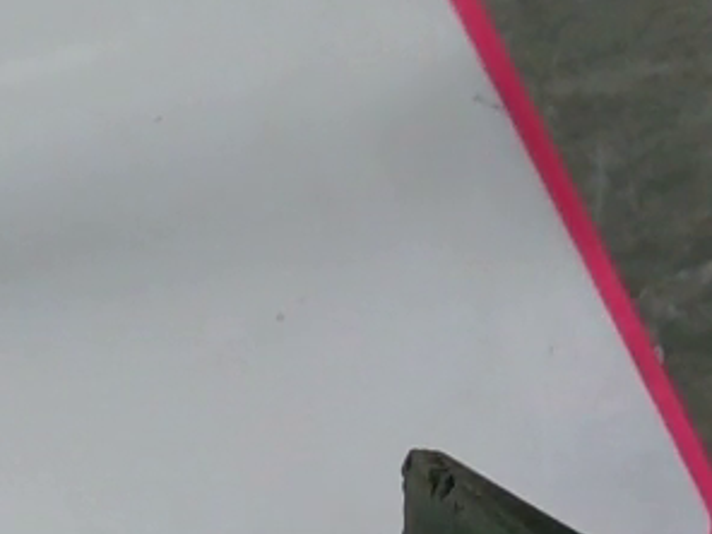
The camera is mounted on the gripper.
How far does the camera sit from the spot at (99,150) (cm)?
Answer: 28.4 cm
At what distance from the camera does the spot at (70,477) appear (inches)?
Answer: 13.3 in
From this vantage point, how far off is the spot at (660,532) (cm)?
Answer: 32.2 cm
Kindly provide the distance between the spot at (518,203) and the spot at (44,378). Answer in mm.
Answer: 152 mm
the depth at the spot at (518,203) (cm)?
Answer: 28.2 cm
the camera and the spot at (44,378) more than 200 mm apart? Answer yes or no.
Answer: yes
